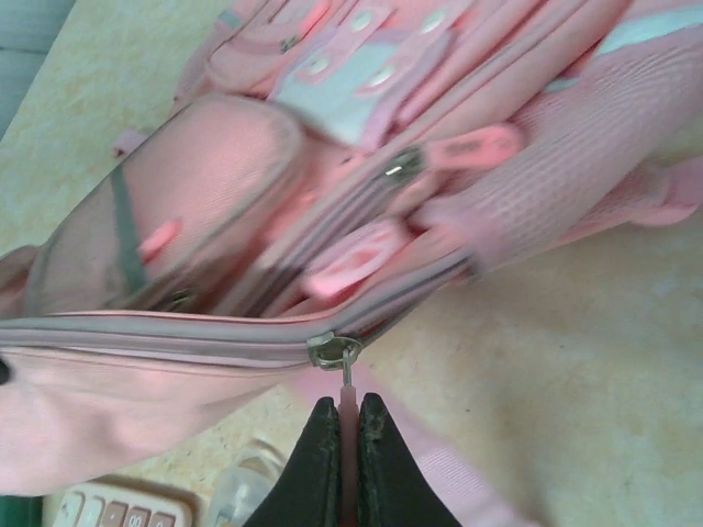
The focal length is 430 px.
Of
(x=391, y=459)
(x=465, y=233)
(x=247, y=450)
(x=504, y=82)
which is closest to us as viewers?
(x=391, y=459)

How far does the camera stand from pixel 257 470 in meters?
0.262

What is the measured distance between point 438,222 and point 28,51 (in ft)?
2.627

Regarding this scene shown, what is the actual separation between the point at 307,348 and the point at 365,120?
12.0cm

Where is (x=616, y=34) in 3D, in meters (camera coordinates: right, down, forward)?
(0.111, -0.096, 0.179)

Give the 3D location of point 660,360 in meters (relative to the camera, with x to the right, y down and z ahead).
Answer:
(0.144, 0.046, 0.198)

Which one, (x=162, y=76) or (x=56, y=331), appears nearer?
(x=56, y=331)

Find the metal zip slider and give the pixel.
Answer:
(334, 351)

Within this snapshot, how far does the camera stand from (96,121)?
0.482 meters

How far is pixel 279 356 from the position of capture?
0.135 meters

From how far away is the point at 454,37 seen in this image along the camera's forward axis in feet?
0.665

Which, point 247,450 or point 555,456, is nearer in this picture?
point 555,456

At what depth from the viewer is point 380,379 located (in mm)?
249

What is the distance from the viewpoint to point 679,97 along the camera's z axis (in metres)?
0.151

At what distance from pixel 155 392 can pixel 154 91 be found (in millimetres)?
402

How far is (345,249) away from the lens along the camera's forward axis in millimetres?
170

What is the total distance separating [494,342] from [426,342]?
0.037m

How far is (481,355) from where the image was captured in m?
0.232
